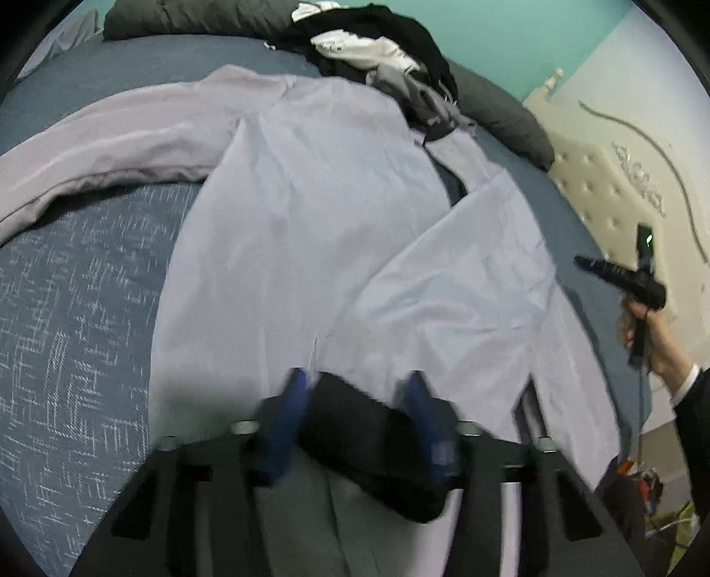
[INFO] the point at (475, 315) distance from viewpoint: 18 centimeters
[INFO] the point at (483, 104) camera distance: 69 centimeters
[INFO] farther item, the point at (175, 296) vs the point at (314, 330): the point at (314, 330)
